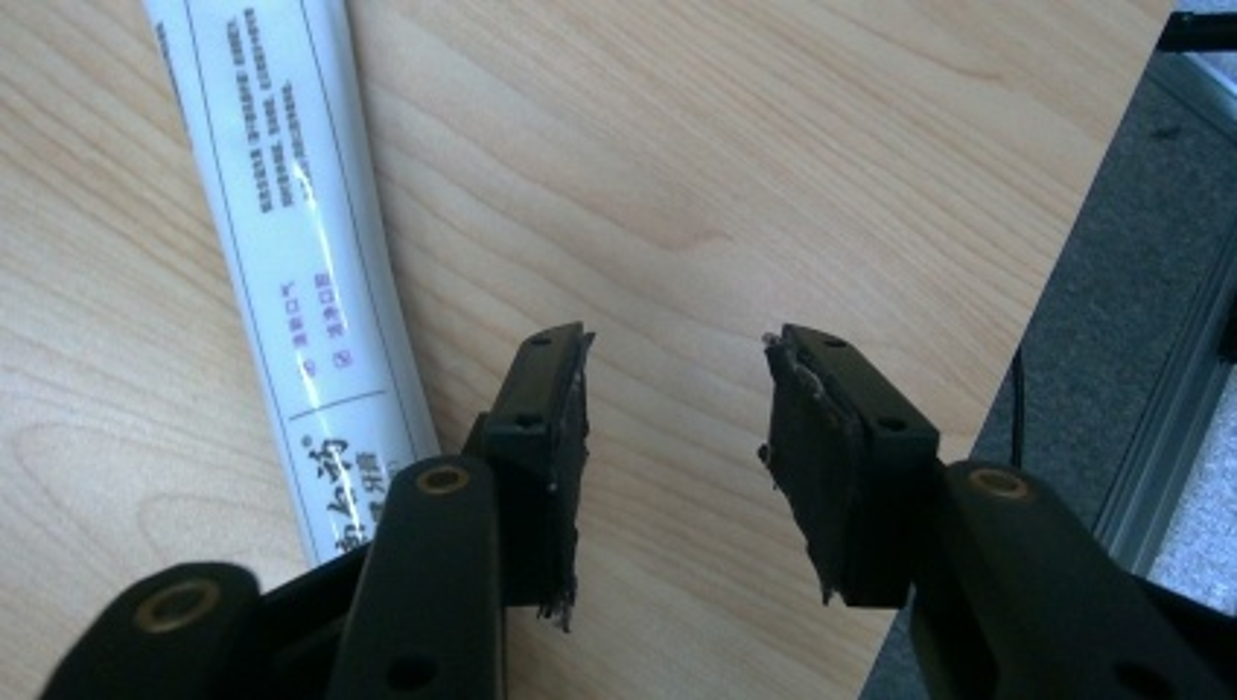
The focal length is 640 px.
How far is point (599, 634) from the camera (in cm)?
15.1
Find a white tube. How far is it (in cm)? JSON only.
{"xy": [255, 53], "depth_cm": 14.1}
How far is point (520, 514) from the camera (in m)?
0.076
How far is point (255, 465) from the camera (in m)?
0.142
